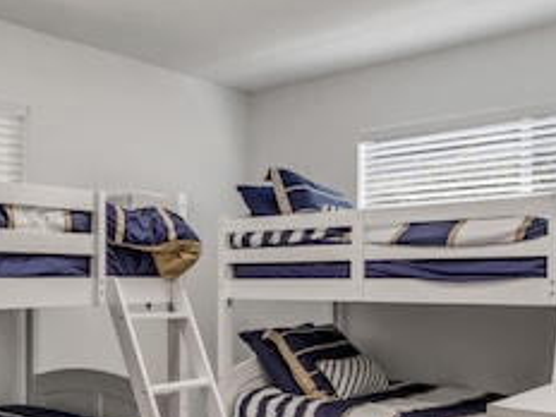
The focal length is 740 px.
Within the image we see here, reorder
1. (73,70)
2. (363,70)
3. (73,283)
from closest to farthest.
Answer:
(73,283) < (73,70) < (363,70)

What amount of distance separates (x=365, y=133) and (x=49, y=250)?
2.61 meters

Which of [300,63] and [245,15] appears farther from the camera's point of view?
[300,63]

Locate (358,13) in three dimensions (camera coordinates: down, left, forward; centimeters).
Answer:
(-88, -34, 358)

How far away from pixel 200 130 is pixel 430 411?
7.35ft

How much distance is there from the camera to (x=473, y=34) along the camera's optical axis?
393cm

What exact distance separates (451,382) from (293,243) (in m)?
1.24

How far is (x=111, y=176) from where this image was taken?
3.90 metres

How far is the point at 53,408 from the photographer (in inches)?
118

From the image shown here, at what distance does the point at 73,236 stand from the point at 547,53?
2637 millimetres

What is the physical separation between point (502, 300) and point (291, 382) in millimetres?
1029

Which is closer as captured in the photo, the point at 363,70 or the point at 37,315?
the point at 37,315

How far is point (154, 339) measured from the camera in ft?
13.2

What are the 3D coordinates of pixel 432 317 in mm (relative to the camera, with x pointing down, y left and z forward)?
(595, -803, 4027)

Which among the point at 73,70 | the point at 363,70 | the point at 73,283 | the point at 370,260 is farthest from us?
the point at 363,70

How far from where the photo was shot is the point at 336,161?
4514 millimetres

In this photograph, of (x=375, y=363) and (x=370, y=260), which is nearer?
(x=370, y=260)

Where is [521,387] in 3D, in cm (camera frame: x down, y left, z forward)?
(89, -117, 371)

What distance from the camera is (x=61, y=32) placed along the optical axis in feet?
12.0

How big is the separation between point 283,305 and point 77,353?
4.69 feet

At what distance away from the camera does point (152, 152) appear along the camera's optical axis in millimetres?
4165

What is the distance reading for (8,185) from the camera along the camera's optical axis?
2055mm
